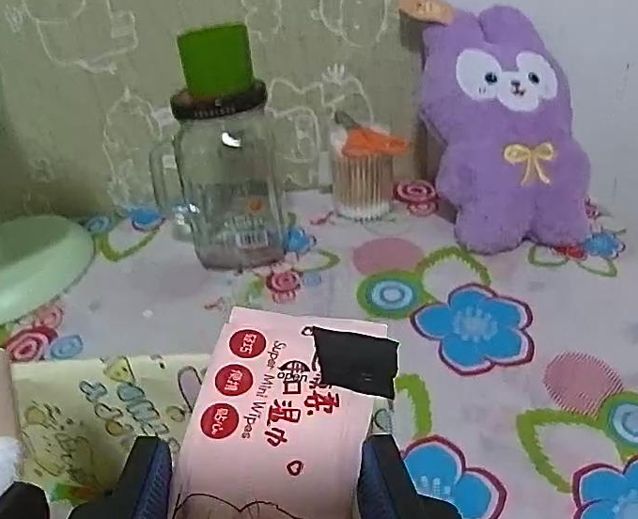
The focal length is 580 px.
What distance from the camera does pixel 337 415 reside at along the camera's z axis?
119 millimetres

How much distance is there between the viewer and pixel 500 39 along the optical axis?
0.463 m

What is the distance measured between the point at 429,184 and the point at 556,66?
0.570 ft

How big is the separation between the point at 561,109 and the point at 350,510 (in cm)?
42.6

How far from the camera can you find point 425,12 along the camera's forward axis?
0.474 meters

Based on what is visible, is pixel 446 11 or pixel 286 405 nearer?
pixel 286 405

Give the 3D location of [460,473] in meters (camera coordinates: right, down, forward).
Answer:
(0.075, 0.109, 0.279)

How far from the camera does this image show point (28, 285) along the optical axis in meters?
0.441

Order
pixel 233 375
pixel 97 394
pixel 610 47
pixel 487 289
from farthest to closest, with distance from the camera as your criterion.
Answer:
pixel 610 47, pixel 487 289, pixel 97 394, pixel 233 375

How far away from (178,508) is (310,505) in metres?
0.028

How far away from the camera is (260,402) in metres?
0.122

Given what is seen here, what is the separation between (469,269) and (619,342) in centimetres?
13.0

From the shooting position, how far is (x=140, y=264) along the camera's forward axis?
1.579 ft

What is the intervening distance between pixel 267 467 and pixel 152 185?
49.8cm

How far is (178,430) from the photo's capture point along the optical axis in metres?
0.237

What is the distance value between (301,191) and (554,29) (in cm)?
30.6

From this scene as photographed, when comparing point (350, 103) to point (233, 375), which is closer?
point (233, 375)

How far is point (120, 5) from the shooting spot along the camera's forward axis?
47.4cm

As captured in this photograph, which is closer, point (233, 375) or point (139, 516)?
point (139, 516)

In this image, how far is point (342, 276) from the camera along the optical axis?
0.440m

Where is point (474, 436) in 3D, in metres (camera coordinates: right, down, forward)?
(0.087, 0.095, 0.298)

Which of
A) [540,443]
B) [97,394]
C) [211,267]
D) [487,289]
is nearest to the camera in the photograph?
[97,394]

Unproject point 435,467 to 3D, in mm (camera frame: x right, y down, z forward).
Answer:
(62, 107, 283)
